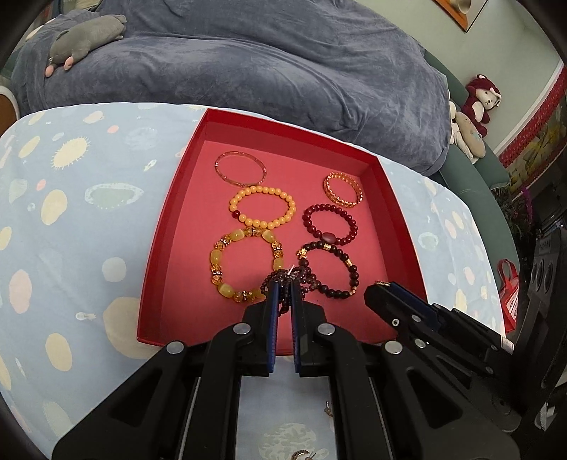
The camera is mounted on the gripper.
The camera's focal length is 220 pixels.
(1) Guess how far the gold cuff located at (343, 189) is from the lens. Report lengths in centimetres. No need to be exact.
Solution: approximately 29 cm
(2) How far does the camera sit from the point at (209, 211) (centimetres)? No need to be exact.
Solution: approximately 20 cm
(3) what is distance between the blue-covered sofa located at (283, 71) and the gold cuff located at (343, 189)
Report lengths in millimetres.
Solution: approximately 598 mm
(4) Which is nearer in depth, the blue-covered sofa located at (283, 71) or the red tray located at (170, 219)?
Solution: the red tray
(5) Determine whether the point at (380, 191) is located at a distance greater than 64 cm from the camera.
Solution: no
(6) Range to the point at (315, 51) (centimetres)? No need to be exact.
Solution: approximately 78 cm
